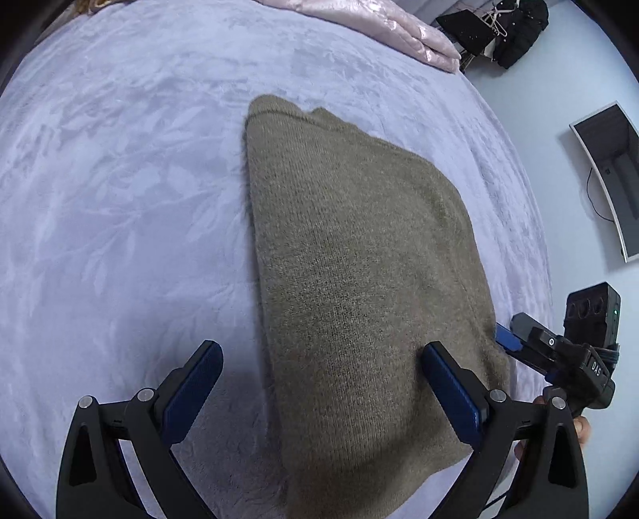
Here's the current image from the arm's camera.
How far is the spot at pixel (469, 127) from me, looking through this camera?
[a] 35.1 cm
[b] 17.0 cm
a
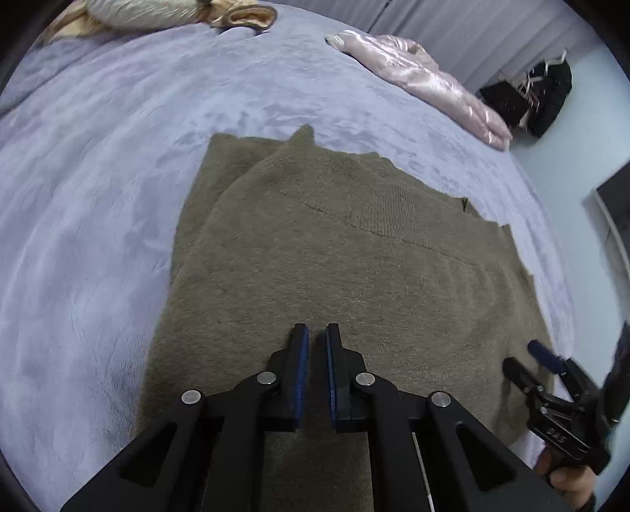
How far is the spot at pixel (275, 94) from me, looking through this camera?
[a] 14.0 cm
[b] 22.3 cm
b
